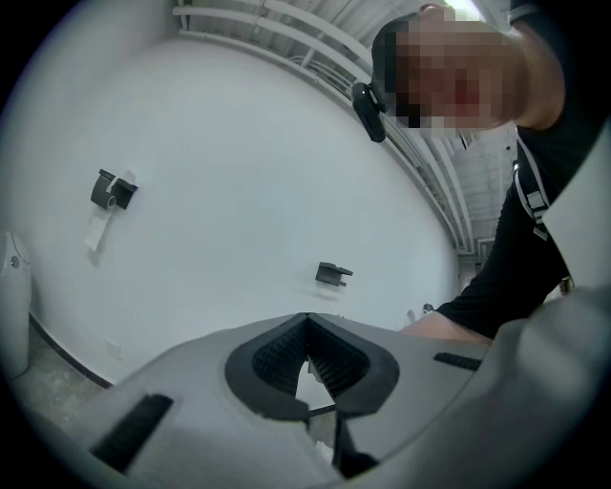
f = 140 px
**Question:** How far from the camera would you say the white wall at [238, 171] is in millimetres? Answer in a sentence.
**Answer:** As far as I can tell, the white wall at [238, 171] is 602 millimetres from the camera.

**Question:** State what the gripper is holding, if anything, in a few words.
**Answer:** Nothing

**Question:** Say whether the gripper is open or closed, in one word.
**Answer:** Open

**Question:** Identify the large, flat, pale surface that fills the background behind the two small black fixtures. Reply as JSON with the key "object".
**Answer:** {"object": "wall"}

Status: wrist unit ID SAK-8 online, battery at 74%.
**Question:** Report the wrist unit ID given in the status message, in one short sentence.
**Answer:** The wrist unit ID is SAK-8.

